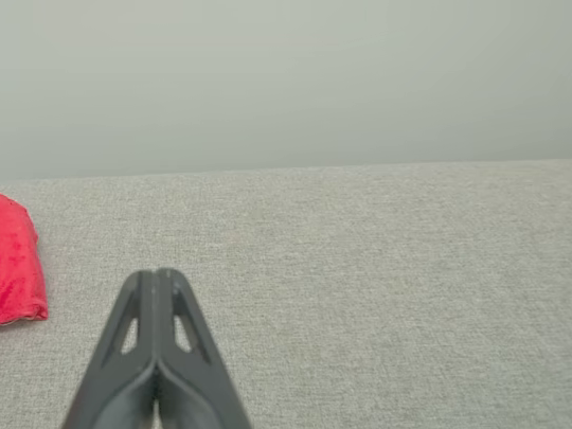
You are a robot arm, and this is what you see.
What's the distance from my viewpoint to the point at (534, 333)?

31.7 cm

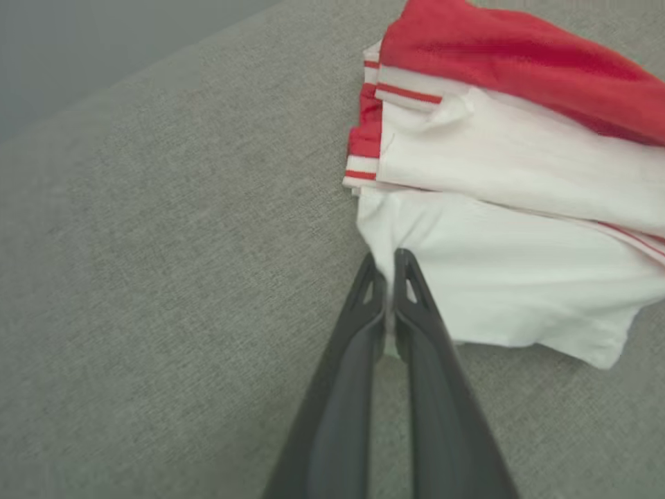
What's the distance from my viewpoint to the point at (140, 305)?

16.5 cm

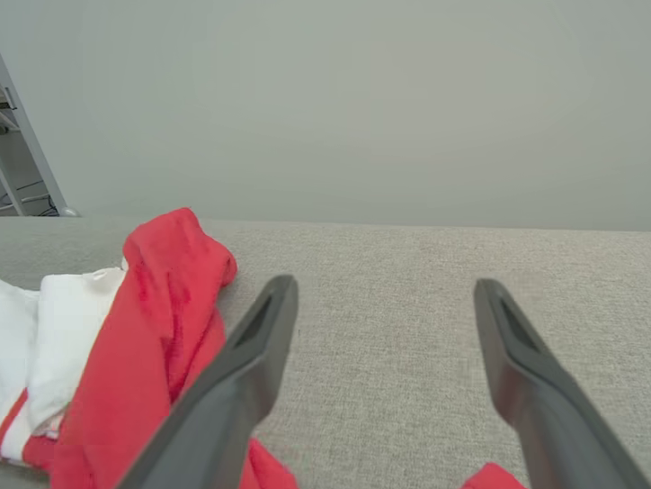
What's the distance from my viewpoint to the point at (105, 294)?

29.9 cm

